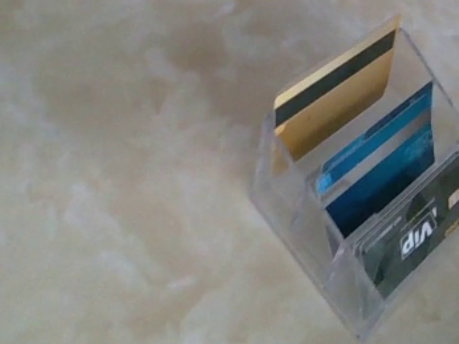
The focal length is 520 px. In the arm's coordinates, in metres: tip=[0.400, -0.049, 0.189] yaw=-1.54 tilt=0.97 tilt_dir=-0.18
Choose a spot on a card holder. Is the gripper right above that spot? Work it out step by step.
Card holder: pixel (361, 245)
Where the gripper would land: (136, 341)
Error right in the image ≈ 0.093 m
Error up in the image ≈ 0.041 m
Image right, in the arm's axes = (cos(yaw), sin(yaw)) = (cos(-1.54), sin(-1.54)) = (0.031, -1.000)
Image up, in the arm's axes = (-sin(yaw), cos(yaw)) = (1.000, 0.031)
Move = error right * image right + error up * image up = 0.093 * (0.031, -1.000) + 0.041 * (1.000, 0.031) = (0.044, -0.092) m
New position = tip + move = (0.400, -0.049) + (0.044, -0.092) = (0.444, -0.141) m
Distance to move = sqrt(0.044^2 + (-0.092)^2) = 0.102 m
Lined up (within 0.02 m)? 0.102 >= 0.02, so no
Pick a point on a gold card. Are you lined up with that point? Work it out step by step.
Gold card: pixel (328, 97)
Where the gripper would land: (136, 341)
Error right in the image ≈ 0.074 m
Error up in the image ≈ 0.108 m
Image right, in the arm's axes = (cos(yaw), sin(yaw)) = (cos(-1.54), sin(-1.54)) = (0.031, -1.000)
Image up, in the arm's axes = (-sin(yaw), cos(yaw)) = (1.000, 0.031)
Move = error right * image right + error up * image up = 0.074 * (0.031, -1.000) + 0.108 * (1.000, 0.031) = (0.110, -0.071) m
New position = tip + move = (0.400, -0.049) + (0.110, -0.071) = (0.510, -0.120) m
Distance to move = sqrt(0.110^2 + (-0.071)^2) = 0.131 m
Lined up (within 0.02 m)? 0.131 >= 0.02, so no
